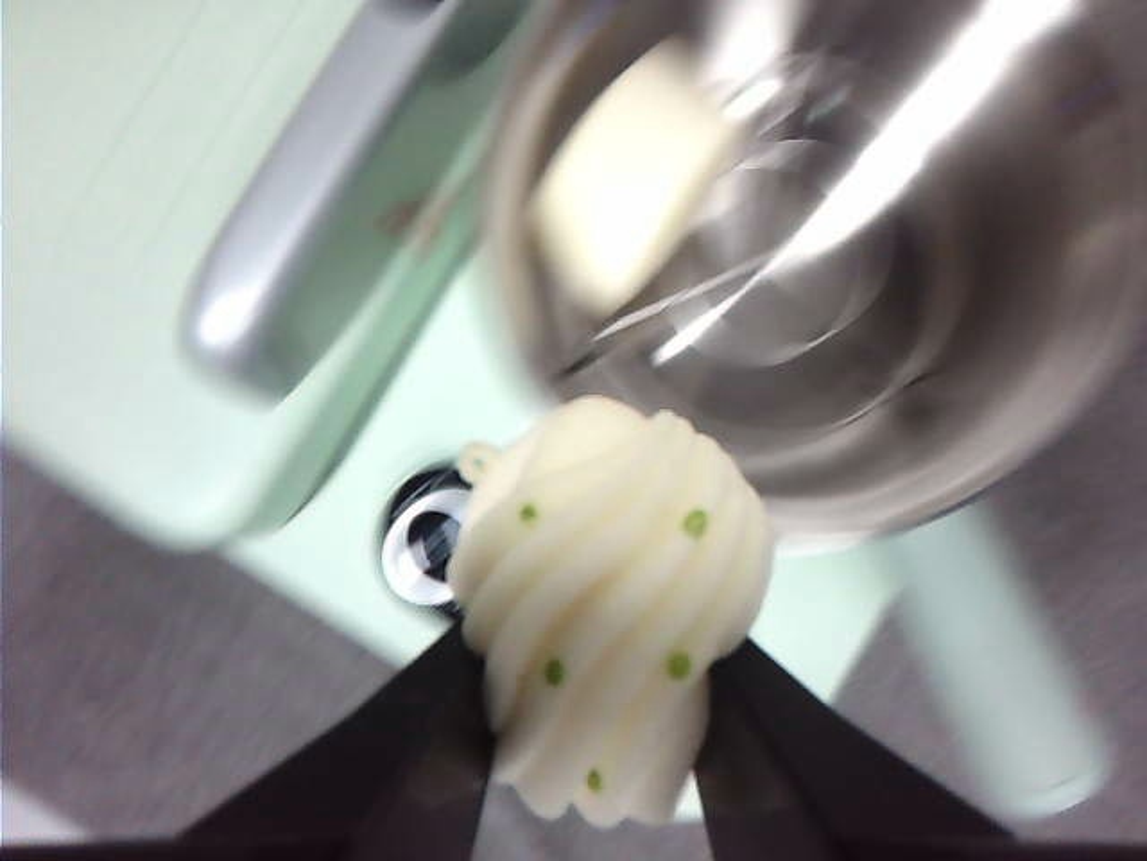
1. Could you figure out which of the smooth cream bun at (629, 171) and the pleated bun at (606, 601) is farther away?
the smooth cream bun
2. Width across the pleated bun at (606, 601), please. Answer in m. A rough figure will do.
0.04 meters
